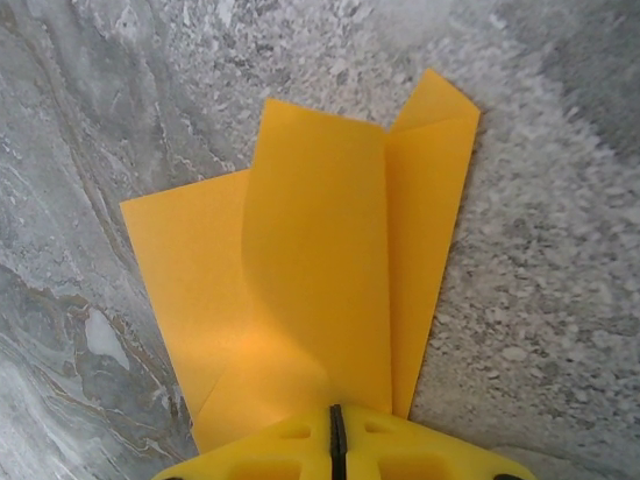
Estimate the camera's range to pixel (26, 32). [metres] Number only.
0.119

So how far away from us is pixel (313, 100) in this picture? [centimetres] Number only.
7.7

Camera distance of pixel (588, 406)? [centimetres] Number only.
6.4

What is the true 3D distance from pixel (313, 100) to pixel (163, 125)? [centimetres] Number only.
3.9

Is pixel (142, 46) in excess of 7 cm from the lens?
Yes.

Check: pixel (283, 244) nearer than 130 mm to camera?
Yes.

